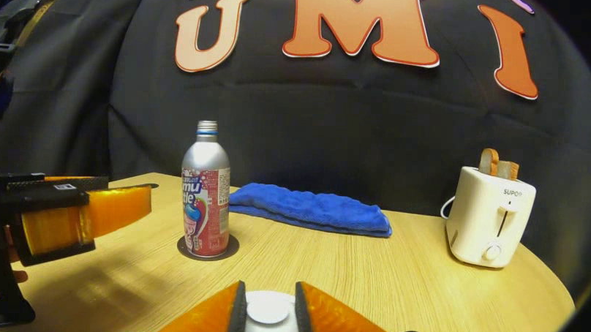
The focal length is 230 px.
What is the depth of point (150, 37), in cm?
66.0
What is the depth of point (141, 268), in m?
0.26
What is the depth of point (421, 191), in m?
0.46
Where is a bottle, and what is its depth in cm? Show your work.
Position in the image: (205, 164)
Edge pixels: (182, 188), (229, 188)
Apparent span = 229 - 182 = 47 px
Real span ≈ 6.0 cm
Distance from the camera = focal length * real span / apparent span = 230 * 6.0 / 47 = 29.4 cm
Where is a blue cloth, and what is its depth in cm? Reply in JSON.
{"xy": [325, 212], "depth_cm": 45.2}
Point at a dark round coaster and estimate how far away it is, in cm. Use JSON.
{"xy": [234, 243], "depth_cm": 35.7}
